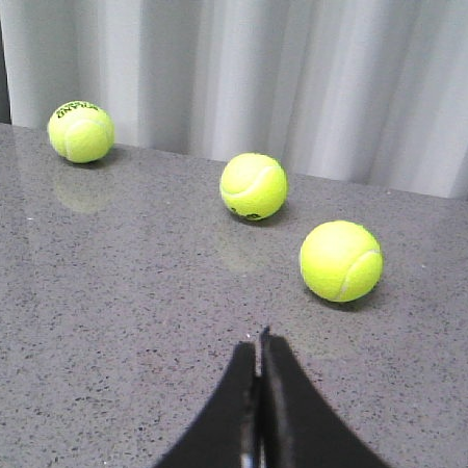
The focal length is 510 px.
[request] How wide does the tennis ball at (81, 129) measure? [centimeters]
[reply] 6.8 centimeters
